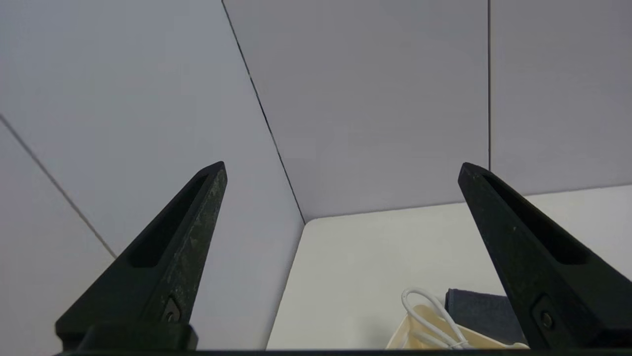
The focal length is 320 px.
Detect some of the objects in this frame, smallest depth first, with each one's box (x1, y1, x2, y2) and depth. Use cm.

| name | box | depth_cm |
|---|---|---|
| beige plastic container | [386, 305, 528, 349] | 33.9 |
| dark gray cloth | [445, 289, 527, 344] | 40.8 |

